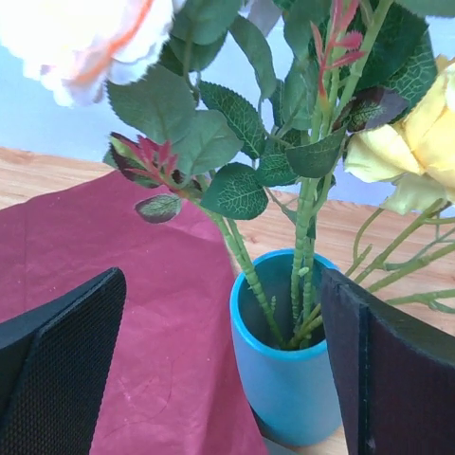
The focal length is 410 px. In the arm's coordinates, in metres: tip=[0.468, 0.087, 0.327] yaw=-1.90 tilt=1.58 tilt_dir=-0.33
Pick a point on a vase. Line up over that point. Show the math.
Vase: pixel (288, 384)
Going straight down, the gripper lands at: (260, 439)
Error right in the picture ≈ 0.023 m
Error up in the picture ≈ 0.006 m
Picture right, in the arm's axes = (cos(yaw), sin(yaw)) = (cos(-1.90), sin(-1.90)) = (-0.323, -0.946)
Picture up, in the arm's axes = (-sin(yaw), cos(yaw)) = (0.946, -0.323)
Move = error right * picture right + error up * picture up = 0.023 * (-0.323, -0.946) + 0.006 * (0.946, -0.323) = (-0.002, -0.024) m
Target = tip + move = (0.468, 0.087) + (-0.002, -0.024) = (0.466, 0.063) m
Length of the move = sqrt((-0.002)^2 + (-0.024)^2) = 0.024 m
Lined up already (within 0.02 m)? 0.024 >= 0.02, so no
